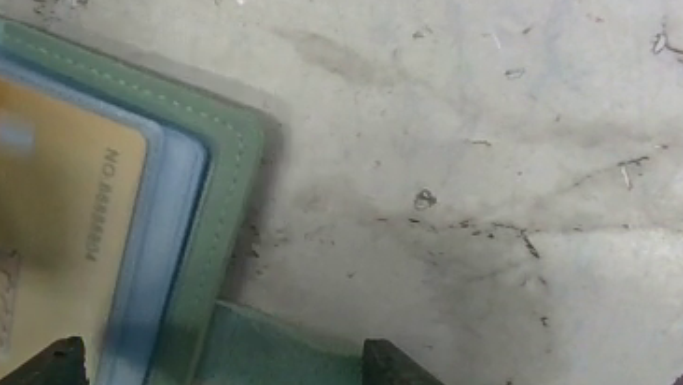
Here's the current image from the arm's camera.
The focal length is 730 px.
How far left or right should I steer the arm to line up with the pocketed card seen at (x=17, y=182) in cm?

left: 4.2

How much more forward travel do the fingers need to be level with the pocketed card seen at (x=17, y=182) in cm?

2.8

